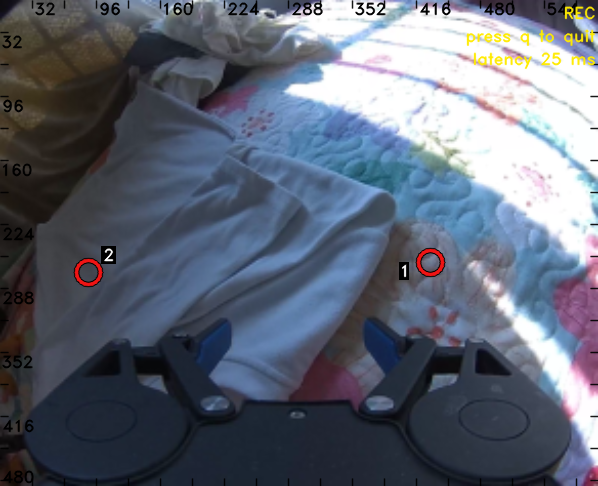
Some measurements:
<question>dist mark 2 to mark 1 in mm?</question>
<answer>428</answer>
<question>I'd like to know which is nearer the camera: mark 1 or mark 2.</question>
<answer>mark 1</answer>
